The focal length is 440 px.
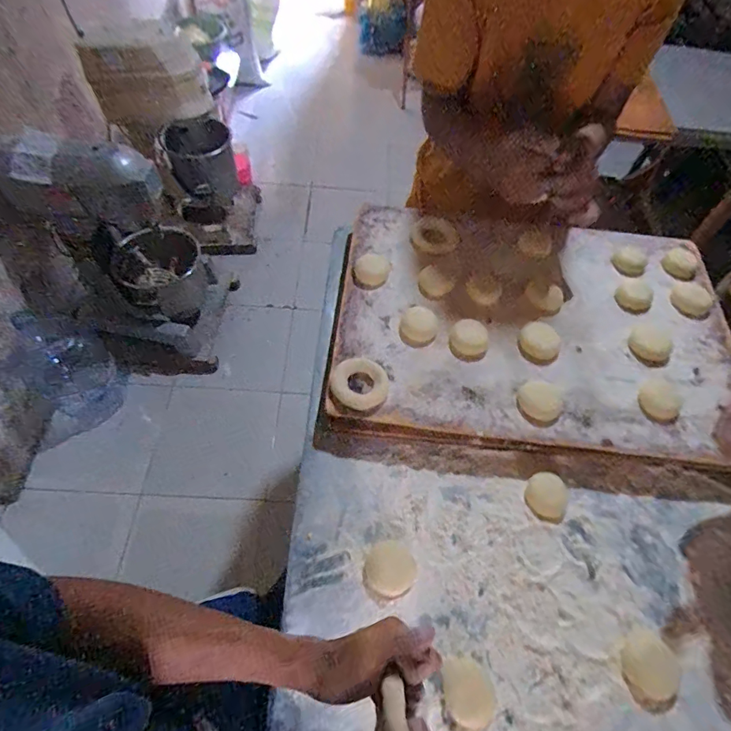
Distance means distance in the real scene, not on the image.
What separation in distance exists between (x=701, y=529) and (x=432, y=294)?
47.3cm

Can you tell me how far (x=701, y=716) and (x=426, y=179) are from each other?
36.51 inches

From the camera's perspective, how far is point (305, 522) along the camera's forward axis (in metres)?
0.542

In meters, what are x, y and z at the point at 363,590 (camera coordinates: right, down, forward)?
(-0.002, 0.260, 0.511)

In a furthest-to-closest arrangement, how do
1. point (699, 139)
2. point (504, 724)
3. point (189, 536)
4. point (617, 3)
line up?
point (699, 139) > point (189, 536) > point (617, 3) > point (504, 724)

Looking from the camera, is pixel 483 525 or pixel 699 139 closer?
pixel 483 525

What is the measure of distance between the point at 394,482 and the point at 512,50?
2.500 ft

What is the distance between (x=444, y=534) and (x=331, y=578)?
0.482ft

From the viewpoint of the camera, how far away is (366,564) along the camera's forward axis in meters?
0.526

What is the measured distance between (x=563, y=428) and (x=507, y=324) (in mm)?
171

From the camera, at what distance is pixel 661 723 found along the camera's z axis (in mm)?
465

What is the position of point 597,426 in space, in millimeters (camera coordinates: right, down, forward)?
(309, 81, 591)

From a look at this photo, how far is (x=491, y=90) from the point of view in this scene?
2.727ft

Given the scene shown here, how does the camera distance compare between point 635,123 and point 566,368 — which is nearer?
point 566,368

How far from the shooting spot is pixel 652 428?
59.8cm

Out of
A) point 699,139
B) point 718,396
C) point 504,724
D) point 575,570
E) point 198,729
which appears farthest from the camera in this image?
point 699,139

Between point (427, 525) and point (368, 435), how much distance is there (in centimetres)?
13.5

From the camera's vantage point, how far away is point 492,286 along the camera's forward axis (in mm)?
695

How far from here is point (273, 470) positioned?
0.950m

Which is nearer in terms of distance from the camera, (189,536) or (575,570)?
(575,570)

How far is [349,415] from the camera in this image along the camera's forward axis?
0.584 meters

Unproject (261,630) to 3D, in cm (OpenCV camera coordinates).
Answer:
(-9.2, 23.7, 39.5)

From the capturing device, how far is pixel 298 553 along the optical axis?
52.4cm
